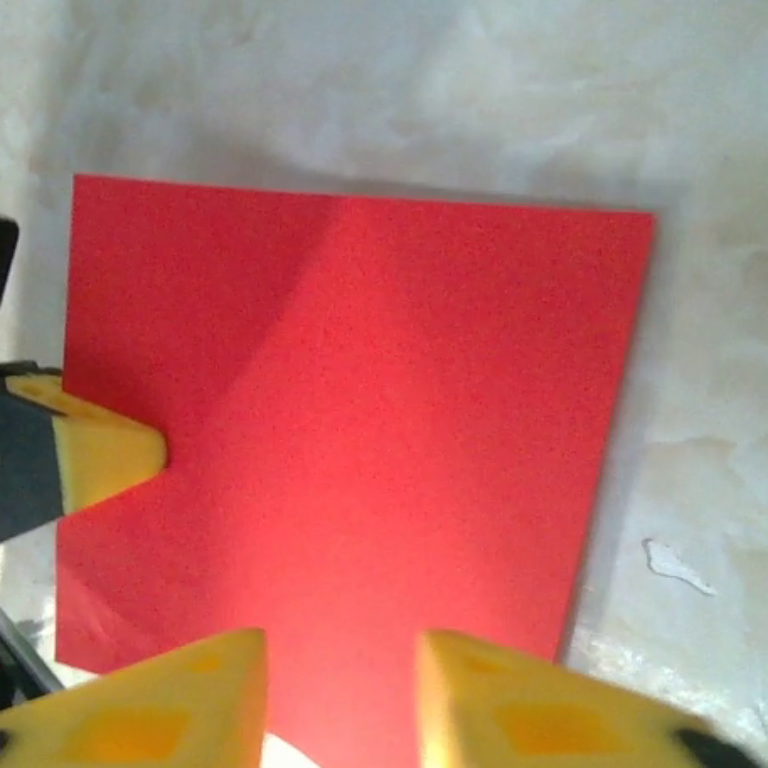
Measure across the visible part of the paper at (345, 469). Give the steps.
Physical size ≈ 19.2 cm
Endpoints: (325, 767), (364, 197)
Size in pixels = √((364 - 325)² + (767 - 197)²) = 571 px
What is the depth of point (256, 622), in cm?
23.2
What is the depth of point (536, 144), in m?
0.17
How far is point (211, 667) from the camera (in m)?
0.08
